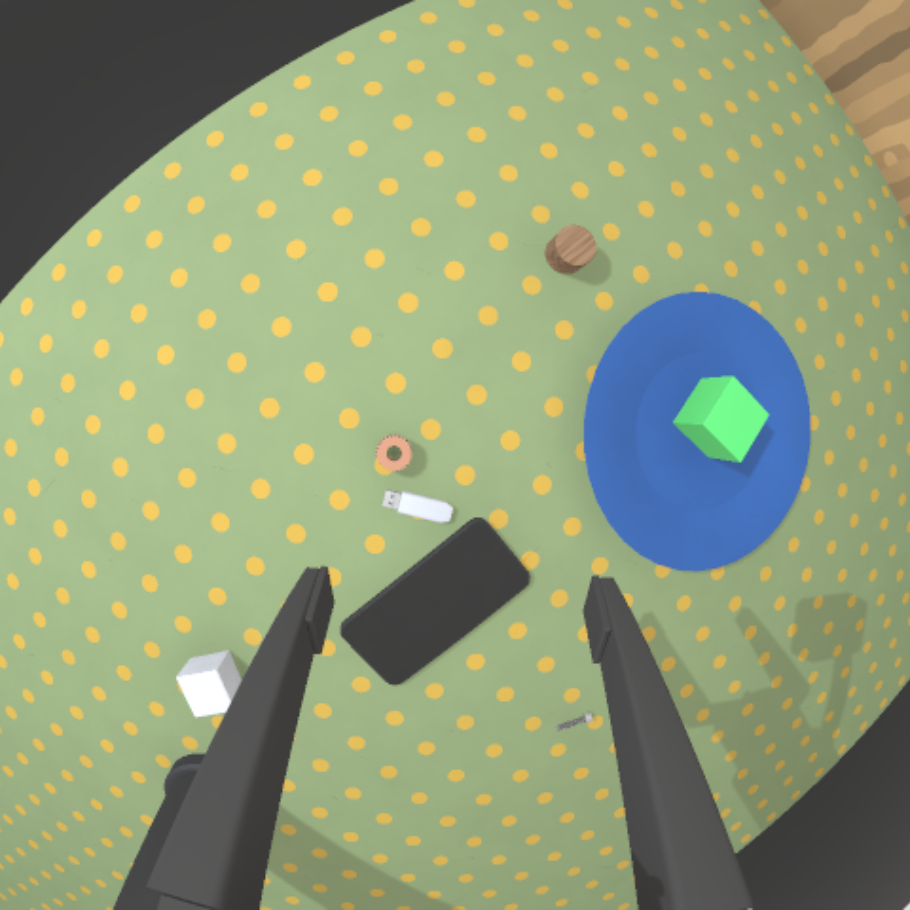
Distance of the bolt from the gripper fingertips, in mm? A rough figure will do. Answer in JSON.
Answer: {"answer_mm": 365}
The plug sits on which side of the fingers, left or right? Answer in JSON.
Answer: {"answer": "left"}
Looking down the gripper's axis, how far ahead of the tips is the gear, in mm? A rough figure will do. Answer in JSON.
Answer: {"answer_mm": 217}
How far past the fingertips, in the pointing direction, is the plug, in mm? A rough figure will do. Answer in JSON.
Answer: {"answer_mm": 213}
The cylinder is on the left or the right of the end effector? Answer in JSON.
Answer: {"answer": "right"}
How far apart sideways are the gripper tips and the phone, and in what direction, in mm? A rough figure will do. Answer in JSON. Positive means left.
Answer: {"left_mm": 25}
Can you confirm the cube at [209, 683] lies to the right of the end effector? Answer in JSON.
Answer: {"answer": false}
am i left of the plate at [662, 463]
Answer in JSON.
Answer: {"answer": true}
